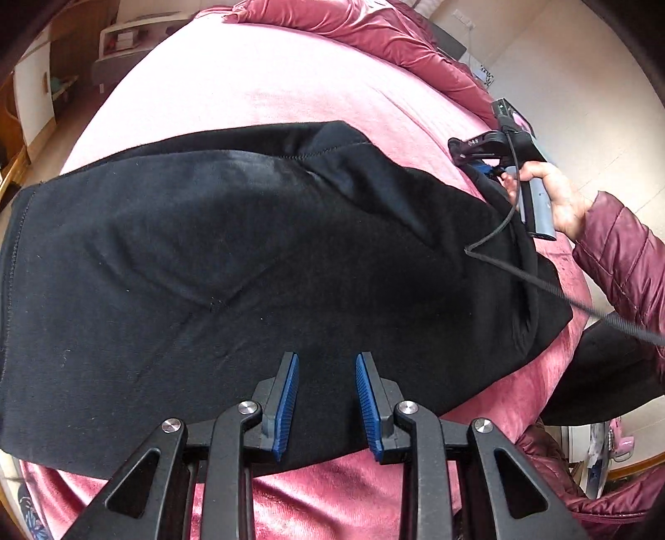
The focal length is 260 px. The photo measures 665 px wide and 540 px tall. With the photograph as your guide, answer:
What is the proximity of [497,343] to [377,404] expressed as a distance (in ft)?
0.63

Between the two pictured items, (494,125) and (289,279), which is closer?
(289,279)

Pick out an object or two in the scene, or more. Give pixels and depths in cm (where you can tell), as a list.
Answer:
- black cable [540,283]
- pink bed [258,83]: 24.7 cm

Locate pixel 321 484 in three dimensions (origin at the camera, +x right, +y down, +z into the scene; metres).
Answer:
(-0.004, 0.119, 0.121)

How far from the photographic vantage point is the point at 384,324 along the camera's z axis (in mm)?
167

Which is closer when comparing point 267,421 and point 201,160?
point 267,421

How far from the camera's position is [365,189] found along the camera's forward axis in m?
0.19

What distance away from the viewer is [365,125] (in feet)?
0.91

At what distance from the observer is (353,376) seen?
0.15 m

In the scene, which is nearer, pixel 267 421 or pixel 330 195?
pixel 267 421

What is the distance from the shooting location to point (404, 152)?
0.28 metres

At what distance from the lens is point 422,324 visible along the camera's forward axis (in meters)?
0.17

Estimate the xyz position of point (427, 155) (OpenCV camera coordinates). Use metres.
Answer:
(0.144, -0.190, 0.309)

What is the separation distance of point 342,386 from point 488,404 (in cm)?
18.0

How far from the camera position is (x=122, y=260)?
0.364 ft

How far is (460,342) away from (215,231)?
192 millimetres

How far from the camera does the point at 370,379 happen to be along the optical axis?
9.3 centimetres

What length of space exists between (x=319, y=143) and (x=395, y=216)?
0.302 feet
